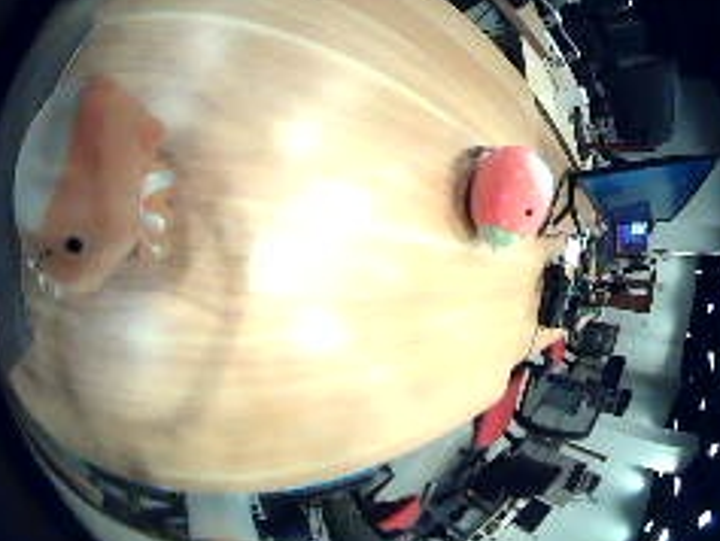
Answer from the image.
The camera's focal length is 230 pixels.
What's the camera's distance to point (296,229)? Roughly 18.3 cm.
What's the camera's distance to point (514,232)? Roughly 21.8 cm.
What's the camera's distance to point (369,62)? Roughly 17.7 cm.
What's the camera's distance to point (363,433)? Roughly 25.0 cm.
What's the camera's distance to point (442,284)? Roughly 26.8 cm.
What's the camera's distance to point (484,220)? Roughly 23.2 cm.
